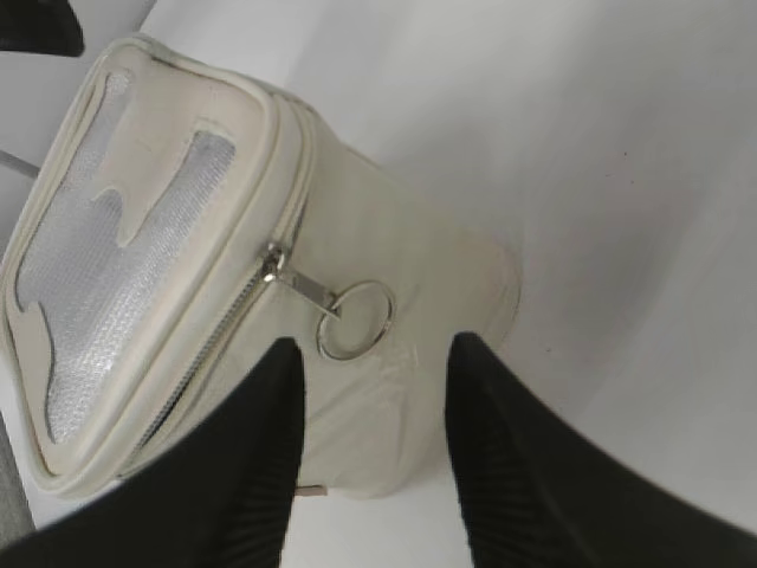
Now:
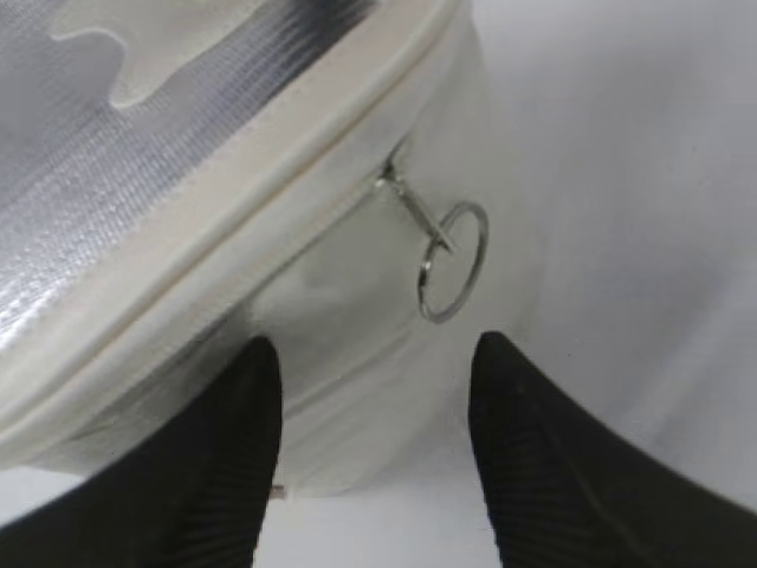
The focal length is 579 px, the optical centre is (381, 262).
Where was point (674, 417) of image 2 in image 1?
[587, 402]
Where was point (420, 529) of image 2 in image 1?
[419, 525]
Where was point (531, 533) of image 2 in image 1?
on the gripper
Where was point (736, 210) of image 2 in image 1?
[613, 222]
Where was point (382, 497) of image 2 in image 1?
[391, 505]
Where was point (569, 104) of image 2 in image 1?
[485, 164]
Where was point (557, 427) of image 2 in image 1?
on the gripper
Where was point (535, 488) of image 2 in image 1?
on the gripper
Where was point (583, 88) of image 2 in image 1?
[493, 148]
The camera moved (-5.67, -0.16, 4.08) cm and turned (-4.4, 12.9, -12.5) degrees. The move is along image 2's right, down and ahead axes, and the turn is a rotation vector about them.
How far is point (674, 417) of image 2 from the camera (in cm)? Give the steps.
Same point in image 1: (587, 402)
Lens distortion: small
With the camera's turn undone = (587, 402) rotated by (4.4, -12.9, 12.5) degrees = (420, 375)
Parallax in x = 420 - 674 = -254 px
Pixels from centre = 420 - 381 = 39 px
Depth = (focal length × move right - pixels from centre × move ahead) / parallax = (579 × (-5.67) - 39 × 4.08) / (-254) = (-3282.93 - 159.12) / (-254) = -3442.05 / (-254) = 13.6 cm
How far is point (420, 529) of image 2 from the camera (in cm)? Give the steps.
Same point in image 1: (419, 525)
Lens distortion: small
With the camera's turn undone = (419, 525) rotated by (4.4, -12.9, 12.5) degrees = (237, 466)
Parallax in x = 237 - 420 = -183 px
Pixels from centre = 237 - 381 = -144 px
Depth = (focal length × move right - pixels from centre × move ahead) / parallax = (579 × (-5.67) - (-144) × 4.08) / (-183) = (-3282.93 - (-587.52)) / (-183) = -2695.41 / (-183) = 14.7 cm
